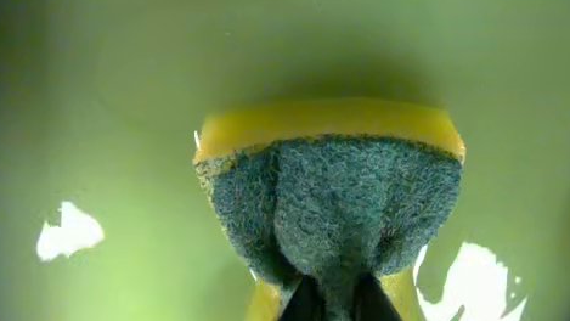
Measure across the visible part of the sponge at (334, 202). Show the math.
Actual span ≈ 5.8 cm
Edges: (248, 266), (450, 118)
Apparent span = sqrt((450 - 248)^2 + (266 - 118)^2) = 250 px
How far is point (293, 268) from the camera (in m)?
0.091
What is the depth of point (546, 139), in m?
0.098
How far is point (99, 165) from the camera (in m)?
0.098
